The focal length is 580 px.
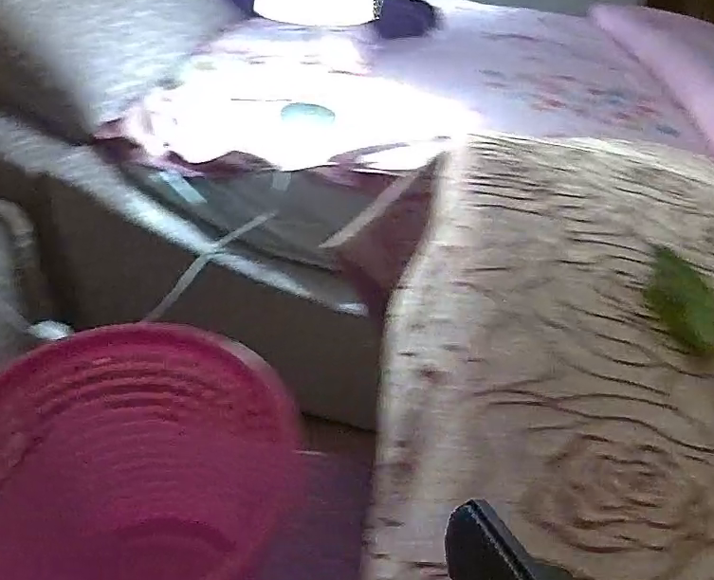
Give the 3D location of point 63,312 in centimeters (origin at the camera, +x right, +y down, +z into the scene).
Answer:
(-51.5, 3.4, 94.2)

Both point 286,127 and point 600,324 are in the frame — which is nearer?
point 600,324

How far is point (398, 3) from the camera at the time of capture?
5.042 ft

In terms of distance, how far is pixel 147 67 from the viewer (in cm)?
101.6

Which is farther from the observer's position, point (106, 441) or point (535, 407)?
point (106, 441)

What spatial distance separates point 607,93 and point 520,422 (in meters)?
1.191

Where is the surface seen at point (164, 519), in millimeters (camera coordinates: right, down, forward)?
(-145, 180, 413)

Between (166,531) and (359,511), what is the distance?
0.155 metres

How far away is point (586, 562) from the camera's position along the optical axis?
0.571 feet

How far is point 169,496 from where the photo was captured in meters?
0.402

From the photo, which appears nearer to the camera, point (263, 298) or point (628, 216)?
point (628, 216)

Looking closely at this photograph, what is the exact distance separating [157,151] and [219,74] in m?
0.315

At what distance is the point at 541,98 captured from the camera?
109.9 centimetres

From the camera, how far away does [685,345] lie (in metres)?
0.271

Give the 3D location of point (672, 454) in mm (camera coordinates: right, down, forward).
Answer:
(137, 62, 214)

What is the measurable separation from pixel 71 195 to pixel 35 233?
0.114m

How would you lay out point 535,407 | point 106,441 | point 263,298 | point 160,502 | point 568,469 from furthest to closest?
point 263,298
point 160,502
point 106,441
point 535,407
point 568,469

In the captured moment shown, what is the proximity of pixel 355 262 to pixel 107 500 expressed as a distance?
30.7 centimetres

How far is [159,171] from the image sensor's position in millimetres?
862

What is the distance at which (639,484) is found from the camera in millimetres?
201

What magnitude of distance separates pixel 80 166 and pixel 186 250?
0.226 m

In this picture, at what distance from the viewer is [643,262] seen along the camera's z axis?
0.329 metres

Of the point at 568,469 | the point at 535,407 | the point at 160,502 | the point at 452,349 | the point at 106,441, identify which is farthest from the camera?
the point at 160,502
